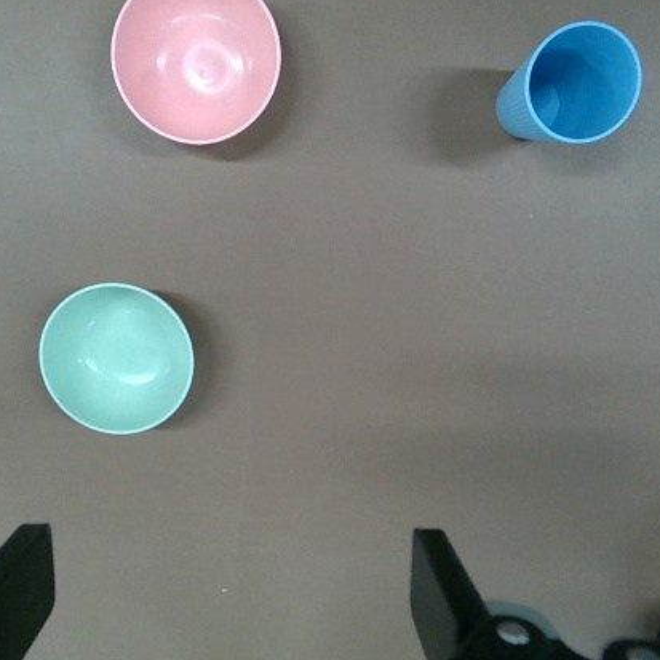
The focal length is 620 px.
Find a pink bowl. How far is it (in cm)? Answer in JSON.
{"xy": [195, 39], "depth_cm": 52.5}
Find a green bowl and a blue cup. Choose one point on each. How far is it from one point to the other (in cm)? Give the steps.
Green bowl: pixel (117, 347), depth ≈ 58.2 cm
Blue cup: pixel (574, 91), depth ≈ 51.6 cm
Offset across the image ≈ 45.6 cm
Depth offset = 58.2 - 51.6 = 6.6 cm
Distance = √(offset across the image² + depth offset²) = √(45.6² + 6.6²) = 46.1 cm
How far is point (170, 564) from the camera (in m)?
0.63
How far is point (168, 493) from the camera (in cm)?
61.8
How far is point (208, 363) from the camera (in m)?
0.59
